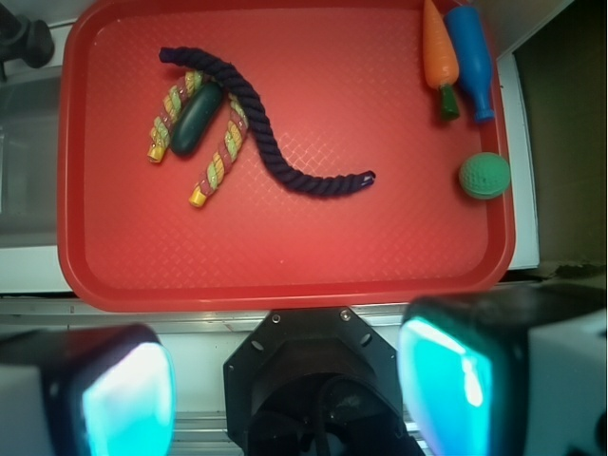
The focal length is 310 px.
Would the ball be more than 0.5 metres from the camera in this shot? (yes/no) no
